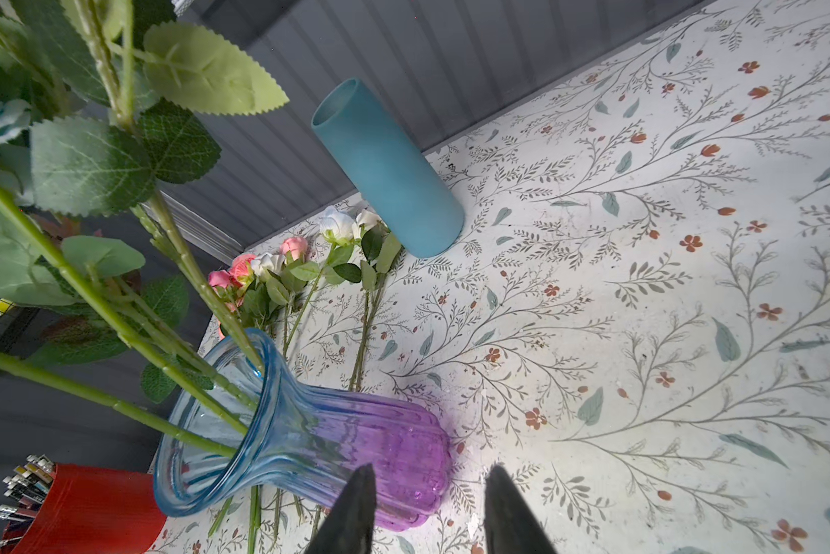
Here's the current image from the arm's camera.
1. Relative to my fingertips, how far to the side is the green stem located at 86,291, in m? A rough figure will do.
It's 0.17m to the left.
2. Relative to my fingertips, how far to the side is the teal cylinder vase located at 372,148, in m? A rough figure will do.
It's 0.06m to the left.
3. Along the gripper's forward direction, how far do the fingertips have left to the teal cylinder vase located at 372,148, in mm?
Still 328mm.
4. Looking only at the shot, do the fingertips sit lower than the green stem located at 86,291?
Yes.
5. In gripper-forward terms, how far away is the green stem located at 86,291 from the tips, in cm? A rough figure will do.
Roughly 9cm ahead of the tips.
